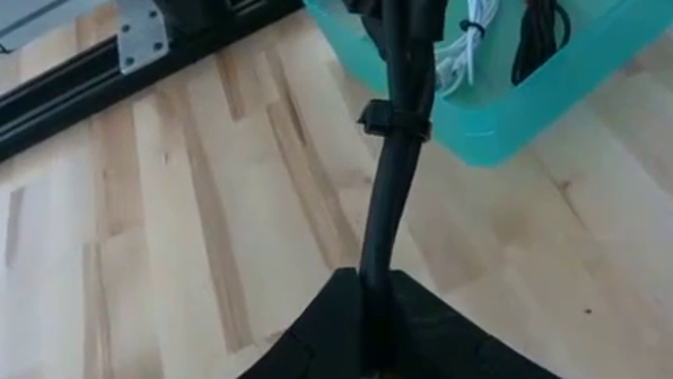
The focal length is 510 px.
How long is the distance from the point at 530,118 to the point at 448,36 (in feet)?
0.39

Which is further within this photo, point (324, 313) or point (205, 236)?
point (205, 236)

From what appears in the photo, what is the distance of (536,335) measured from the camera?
262mm

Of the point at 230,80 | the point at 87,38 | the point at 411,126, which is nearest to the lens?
the point at 411,126

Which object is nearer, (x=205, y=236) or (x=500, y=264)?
(x=500, y=264)

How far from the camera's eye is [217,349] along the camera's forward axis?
31.0cm

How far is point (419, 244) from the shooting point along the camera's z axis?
1.013 feet

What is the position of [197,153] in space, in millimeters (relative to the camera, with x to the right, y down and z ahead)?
(-112, -29, 409)

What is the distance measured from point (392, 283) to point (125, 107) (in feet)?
1.44

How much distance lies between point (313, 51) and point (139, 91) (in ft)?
0.57

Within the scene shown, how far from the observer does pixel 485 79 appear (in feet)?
1.17

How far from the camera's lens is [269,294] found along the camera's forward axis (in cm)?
32.1

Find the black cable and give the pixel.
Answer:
[371,264]

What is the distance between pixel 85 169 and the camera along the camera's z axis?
1.444ft

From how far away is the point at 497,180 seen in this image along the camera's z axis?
0.32 meters

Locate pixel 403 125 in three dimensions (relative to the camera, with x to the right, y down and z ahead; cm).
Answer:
(1.3, -1.3, 10.3)

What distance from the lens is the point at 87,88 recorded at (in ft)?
1.57

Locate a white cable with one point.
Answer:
(466, 43)

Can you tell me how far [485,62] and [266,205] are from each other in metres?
0.18
